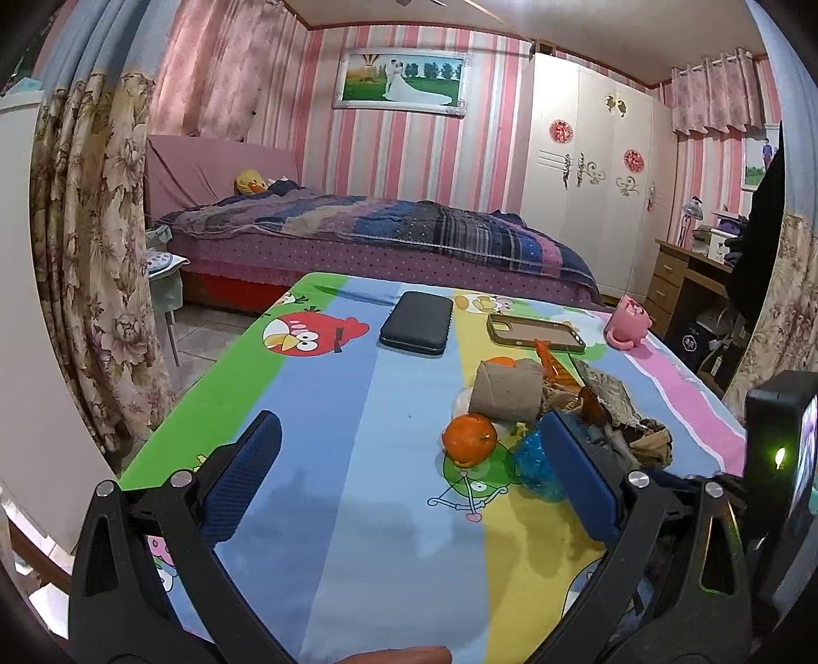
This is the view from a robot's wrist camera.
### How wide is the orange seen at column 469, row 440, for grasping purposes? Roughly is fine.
Approx. 4 cm

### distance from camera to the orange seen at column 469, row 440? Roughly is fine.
Approx. 22 cm

